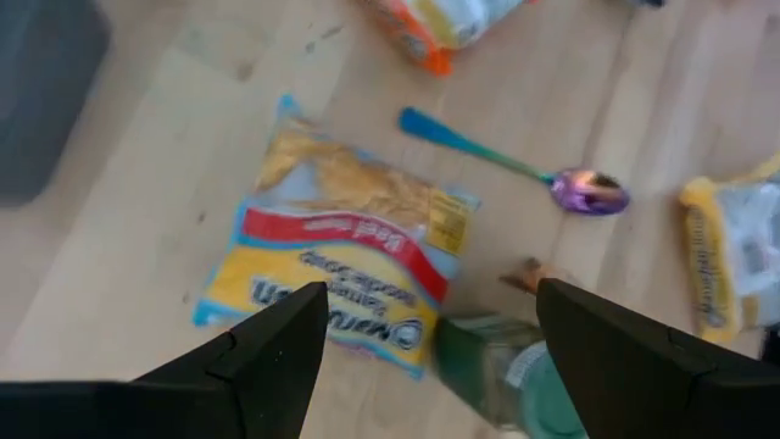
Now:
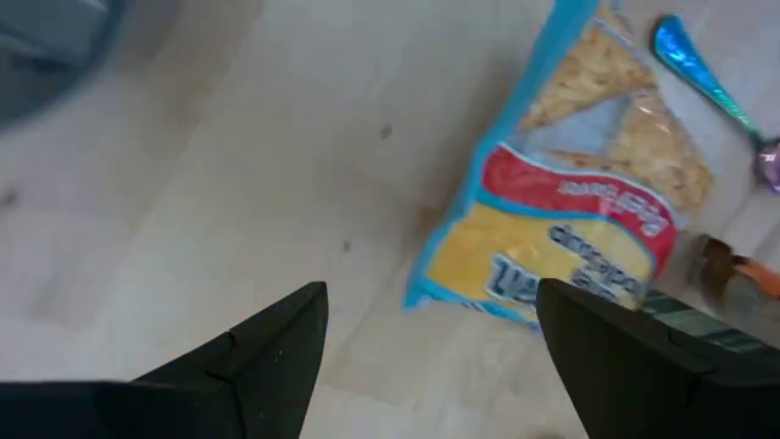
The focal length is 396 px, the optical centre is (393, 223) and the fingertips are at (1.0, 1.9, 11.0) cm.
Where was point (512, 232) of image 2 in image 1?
[265, 260]
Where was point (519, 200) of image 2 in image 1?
[269, 238]
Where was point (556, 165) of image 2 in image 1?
[296, 211]
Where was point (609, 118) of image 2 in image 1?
[310, 174]
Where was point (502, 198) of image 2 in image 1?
[255, 239]
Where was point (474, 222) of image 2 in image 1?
[235, 258]
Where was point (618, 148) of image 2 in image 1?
[331, 192]
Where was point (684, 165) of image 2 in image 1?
[395, 195]
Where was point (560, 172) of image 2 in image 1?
[300, 215]
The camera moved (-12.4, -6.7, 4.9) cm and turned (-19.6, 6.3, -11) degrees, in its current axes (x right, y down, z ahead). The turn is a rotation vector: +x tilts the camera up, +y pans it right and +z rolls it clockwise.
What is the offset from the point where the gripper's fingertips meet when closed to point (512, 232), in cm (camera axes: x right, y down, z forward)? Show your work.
Match in image 1: (265, 260)
Lens distortion: small
Without the rotation = (265, 260) rotated by (19.6, -6.3, 11) degrees = (217, 89)
Shift in x = 217 - 512 = -295 px
Pixels from centre = 217 - 393 = -176 px
Depth = (focal length · move right - pixels from centre · move ahead) / shift = (396 · (-12.4) - (-176) · 4.9) / (-295) = (-4910.4 - (-862.4)) / (-295) = -4048 / (-295) = 13.7 cm
Right of the camera = (x - centre x) · depth / focal length = (512 - 393) · 13.7 / 396 = 4.1 cm
Down from the camera = (y - centre y) · depth / focal length = (232 - 223) · 13.7 / 396 = 0.3 cm
Offset = (right, down, depth) - fingertips = (4.1, 0.3, 13.7) - (1.0, 1.9, 11.0) = (3.1, -1.6, 2.7) cm
Between the fingers? no
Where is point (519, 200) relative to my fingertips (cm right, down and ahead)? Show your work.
Match in image 1: (269, 238)
Lens distortion: small
Without the rotation = (269, 238) rotated by (19.6, -6.3, 11) degrees = (223, 65)
Shift in x = 223 - 519 = -296 px
Pixels from centre = 223 - 393 = -170 px
Depth = (focal length · move right - pixels from centre · move ahead) / shift = (396 · (-12.4) - (-170) · 4.9) / (-296) = (-4910.4 - (-833)) / (-296) = -4077.4 / (-296) = 13.8 cm
Right of the camera = (x - centre x) · depth / focal length = (519 - 393) · 13.8 / 396 = 4.4 cm
Down from the camera = (y - centre y) · depth / focal length = (200 - 223) · 13.8 / 396 = -0.8 cm
Offset = (right, down, depth) - fingertips = (4.4, -0.8, 13.8) - (1.0, 1.9, 11.0) = (3.4, -2.7, 2.8) cm
Between the fingers? no
